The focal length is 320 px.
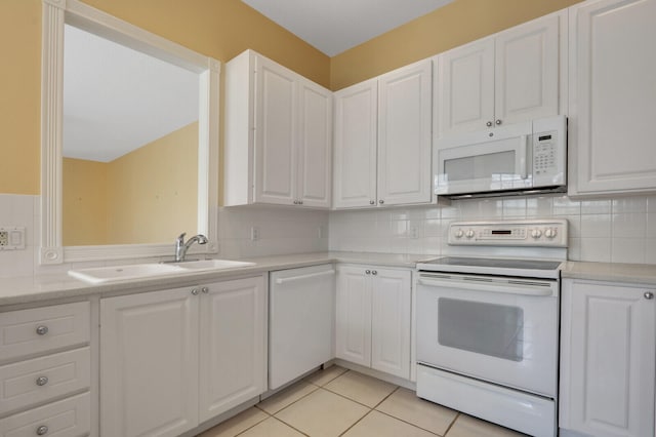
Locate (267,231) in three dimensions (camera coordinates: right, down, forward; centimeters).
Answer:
(-52, 11, 269)

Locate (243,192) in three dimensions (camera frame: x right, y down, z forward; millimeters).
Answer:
(-596, -184, 2234)

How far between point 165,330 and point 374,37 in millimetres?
3028

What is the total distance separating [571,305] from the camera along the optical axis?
161cm

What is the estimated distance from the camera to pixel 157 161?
5352 mm

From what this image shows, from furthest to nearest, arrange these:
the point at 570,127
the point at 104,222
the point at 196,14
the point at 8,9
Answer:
1. the point at 104,222
2. the point at 196,14
3. the point at 570,127
4. the point at 8,9

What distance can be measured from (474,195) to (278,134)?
153 cm

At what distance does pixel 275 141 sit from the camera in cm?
238

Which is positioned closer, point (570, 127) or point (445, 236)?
point (570, 127)

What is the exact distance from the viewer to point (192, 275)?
5.22 feet

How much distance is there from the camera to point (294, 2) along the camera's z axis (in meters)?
2.56

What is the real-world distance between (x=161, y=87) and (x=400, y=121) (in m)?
2.79

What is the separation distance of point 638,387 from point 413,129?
194cm

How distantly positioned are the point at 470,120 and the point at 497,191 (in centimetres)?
52

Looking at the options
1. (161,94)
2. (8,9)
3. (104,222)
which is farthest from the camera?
(104,222)

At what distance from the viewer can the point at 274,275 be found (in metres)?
2.03

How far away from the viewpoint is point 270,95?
92.4 inches

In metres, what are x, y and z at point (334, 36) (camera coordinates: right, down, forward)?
(0.06, -1.75, 3.05)

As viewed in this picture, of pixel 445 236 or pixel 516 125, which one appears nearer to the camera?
pixel 516 125

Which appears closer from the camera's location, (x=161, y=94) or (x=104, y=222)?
(x=161, y=94)

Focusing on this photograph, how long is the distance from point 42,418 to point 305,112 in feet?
7.71

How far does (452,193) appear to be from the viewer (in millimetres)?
2268

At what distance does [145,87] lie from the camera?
3594mm
